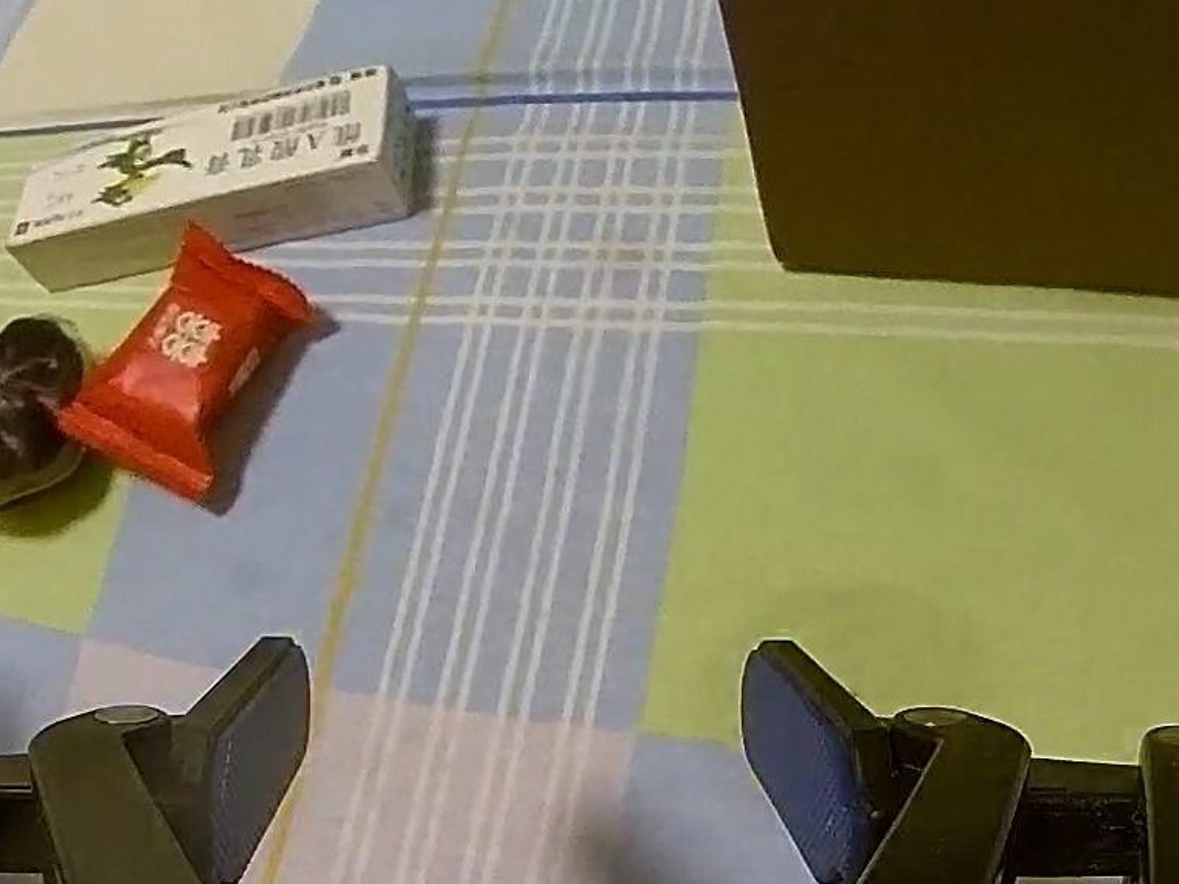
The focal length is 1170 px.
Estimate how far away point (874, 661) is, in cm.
23.1
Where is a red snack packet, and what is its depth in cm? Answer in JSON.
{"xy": [152, 400], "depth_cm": 28.9}
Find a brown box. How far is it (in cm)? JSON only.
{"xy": [1006, 79], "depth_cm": 20.1}
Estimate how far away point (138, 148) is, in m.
0.335
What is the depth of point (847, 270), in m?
0.275
